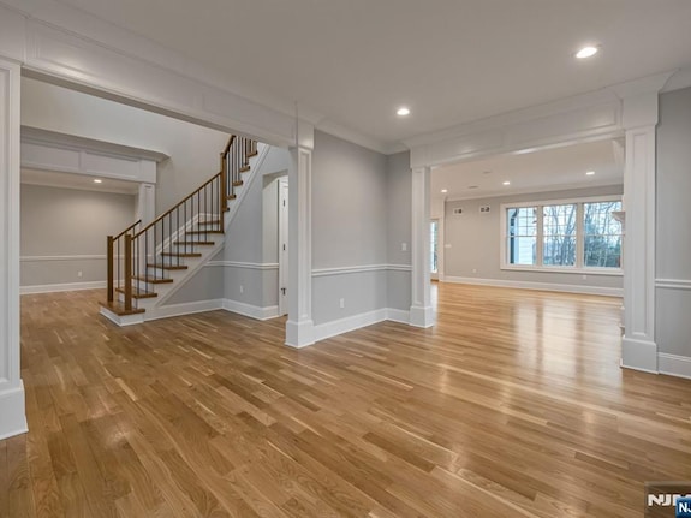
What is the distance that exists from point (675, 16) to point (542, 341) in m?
3.20

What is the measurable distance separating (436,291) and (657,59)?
6.35 m

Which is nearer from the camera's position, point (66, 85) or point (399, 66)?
point (66, 85)

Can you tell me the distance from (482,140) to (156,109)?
359 centimetres

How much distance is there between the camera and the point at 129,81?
2.43m

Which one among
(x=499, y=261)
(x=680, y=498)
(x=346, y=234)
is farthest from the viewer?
(x=499, y=261)

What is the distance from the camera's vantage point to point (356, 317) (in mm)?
4678

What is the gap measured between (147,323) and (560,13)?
565cm

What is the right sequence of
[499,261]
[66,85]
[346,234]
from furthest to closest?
[499,261] > [346,234] > [66,85]

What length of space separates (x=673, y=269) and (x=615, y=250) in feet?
20.0

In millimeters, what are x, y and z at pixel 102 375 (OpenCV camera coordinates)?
(-2169, 1041, 2878)

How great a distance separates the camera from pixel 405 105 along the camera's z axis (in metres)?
3.63

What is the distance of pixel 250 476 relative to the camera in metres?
1.65

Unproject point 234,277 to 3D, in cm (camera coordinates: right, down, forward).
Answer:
(-195, 32, 575)

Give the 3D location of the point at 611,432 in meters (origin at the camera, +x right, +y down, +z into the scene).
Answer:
(1.65, 1.08, 2.10)

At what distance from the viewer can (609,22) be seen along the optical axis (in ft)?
7.58

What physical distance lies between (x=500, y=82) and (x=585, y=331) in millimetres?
3534

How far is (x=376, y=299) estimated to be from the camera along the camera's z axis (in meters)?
5.06

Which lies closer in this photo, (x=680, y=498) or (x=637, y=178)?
(x=680, y=498)

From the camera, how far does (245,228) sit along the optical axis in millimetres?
5505

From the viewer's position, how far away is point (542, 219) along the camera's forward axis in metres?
9.01

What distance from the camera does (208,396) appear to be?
8.30 feet
